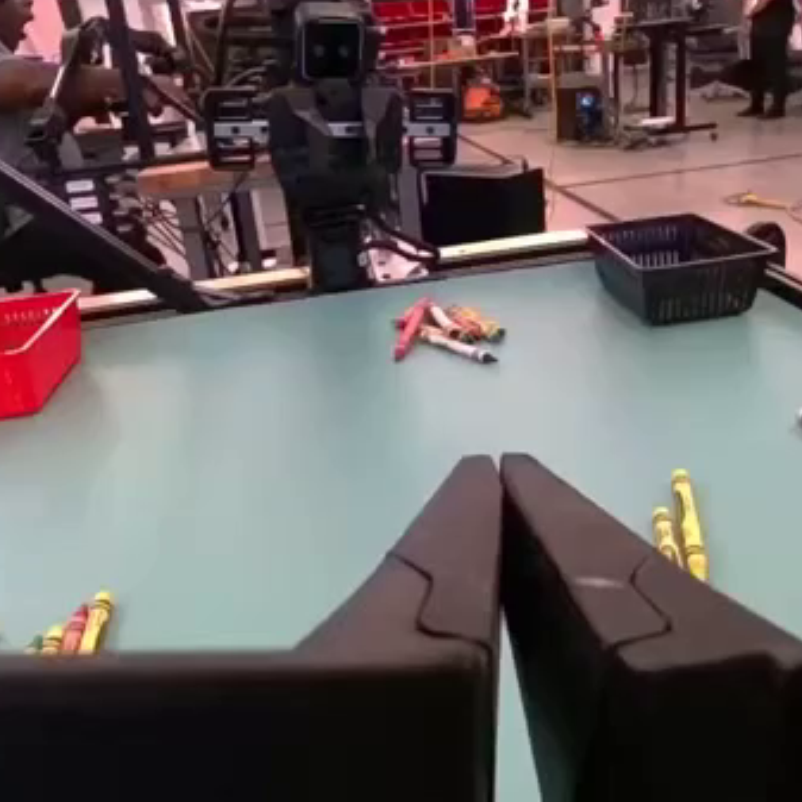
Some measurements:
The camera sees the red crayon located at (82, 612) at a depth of 356 mm.
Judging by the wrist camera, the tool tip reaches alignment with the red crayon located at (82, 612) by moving down.
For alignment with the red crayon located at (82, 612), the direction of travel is left.
